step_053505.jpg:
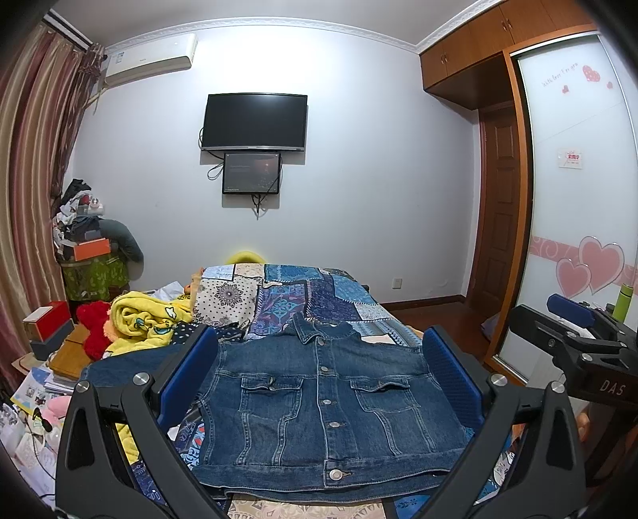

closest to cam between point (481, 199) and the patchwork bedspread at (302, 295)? Point (481, 199) and the patchwork bedspread at (302, 295) differ in depth, and the closer of them is the patchwork bedspread at (302, 295).
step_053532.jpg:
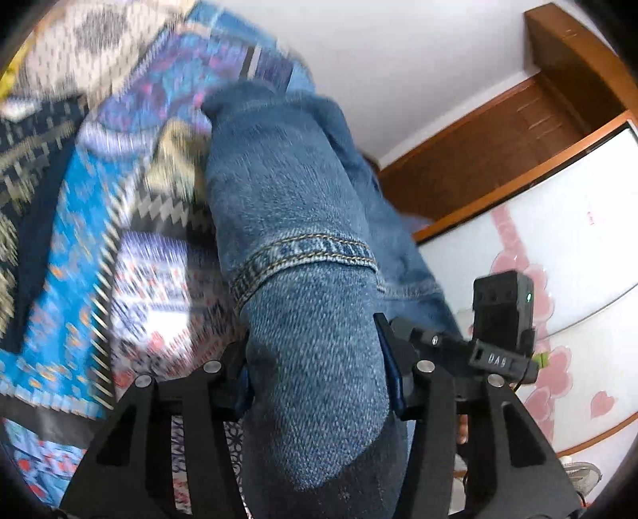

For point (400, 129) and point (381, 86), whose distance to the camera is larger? Of point (400, 129) and point (381, 86), the one farther from the camera is point (400, 129).
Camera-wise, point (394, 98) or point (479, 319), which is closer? Comparing how far point (394, 98) and point (479, 319) are from the camera, the nearer is point (479, 319).
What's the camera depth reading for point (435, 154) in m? Point (435, 154) sits 1.79 m from the camera.
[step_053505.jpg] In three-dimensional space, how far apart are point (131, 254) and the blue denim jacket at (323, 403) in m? The direct distance between point (131, 254) and the blue denim jacket at (323, 403) works out to 1.73 m.
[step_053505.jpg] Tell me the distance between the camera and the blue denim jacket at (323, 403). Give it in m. The camera is separated from the blue denim jacket at (323, 403) by 0.40 m.
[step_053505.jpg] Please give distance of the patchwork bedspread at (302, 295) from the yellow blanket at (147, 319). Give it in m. Between the patchwork bedspread at (302, 295) and the yellow blanket at (147, 319), the distance is 0.55 m.
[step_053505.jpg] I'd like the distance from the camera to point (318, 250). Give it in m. The distance from the camera to point (318, 250) is 1.85 m.
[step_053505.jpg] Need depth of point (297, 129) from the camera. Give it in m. Point (297, 129) lies at roughly 1.53 m from the camera.
